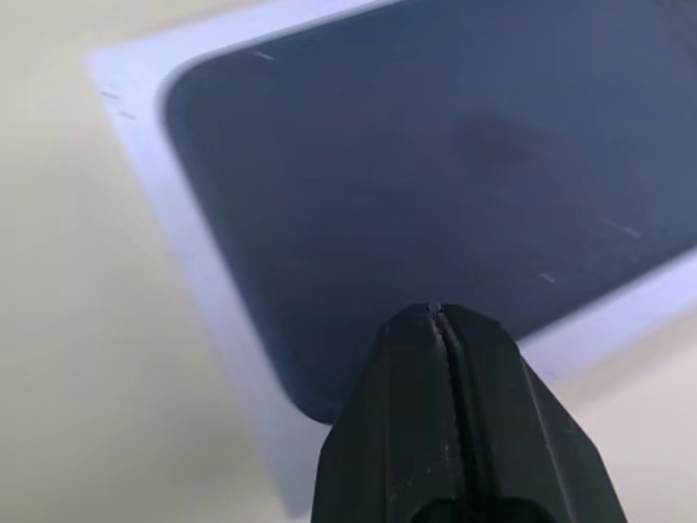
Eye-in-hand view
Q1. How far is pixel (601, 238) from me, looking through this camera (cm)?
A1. It's roughly 11 cm from the lens.

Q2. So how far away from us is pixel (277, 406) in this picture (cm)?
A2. That's 9 cm.

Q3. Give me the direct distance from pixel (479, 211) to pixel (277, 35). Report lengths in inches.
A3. It comes to 2 in.

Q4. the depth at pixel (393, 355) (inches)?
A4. Its depth is about 3 in.

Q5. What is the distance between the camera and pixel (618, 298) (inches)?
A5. Maybe 4 in.

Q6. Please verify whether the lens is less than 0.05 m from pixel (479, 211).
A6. No.

